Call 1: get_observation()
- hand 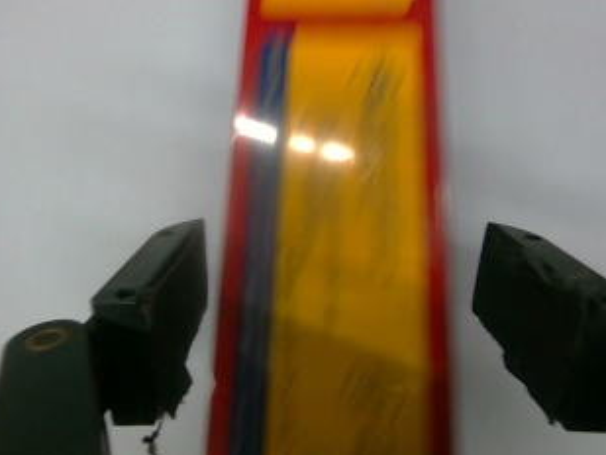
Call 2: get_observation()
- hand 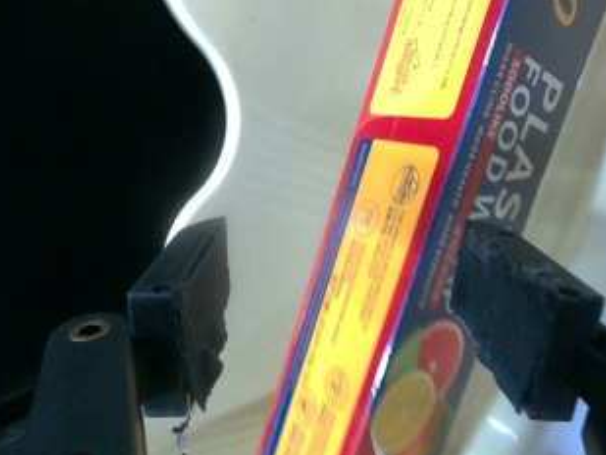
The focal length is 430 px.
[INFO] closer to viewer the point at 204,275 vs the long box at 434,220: the point at 204,275
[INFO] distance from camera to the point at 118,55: 19.9 cm
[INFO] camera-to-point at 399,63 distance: 14.8 cm
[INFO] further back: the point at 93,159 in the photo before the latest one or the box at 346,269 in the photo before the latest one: the point at 93,159 in the photo before the latest one
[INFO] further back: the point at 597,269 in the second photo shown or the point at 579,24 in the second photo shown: the point at 597,269 in the second photo shown
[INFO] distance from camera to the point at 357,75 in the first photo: 12.7 cm
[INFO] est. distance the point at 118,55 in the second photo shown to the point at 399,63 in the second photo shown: 13.2 cm
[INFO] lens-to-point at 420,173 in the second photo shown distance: 13.3 cm
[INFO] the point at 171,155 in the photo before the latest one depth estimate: 16.6 cm
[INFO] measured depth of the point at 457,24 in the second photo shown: 13.2 cm
